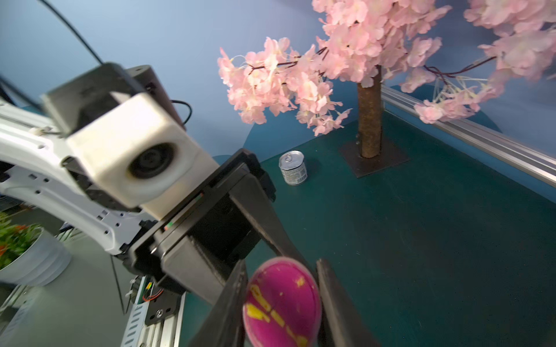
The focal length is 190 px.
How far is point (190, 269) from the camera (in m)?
0.111
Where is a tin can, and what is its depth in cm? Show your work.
Location: (292, 164)
Endpoints: (289, 151), (295, 185)
Size in pixels = sqrt((295 - 289)^2 + (185 - 151)^2) = 35 px
Real size: about 9.6 cm
Depth = focal length * real size / size in pixels = 190 * 9.6 / 35 = 52.1 cm
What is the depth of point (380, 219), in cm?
42.1
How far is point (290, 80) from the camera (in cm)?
32.0
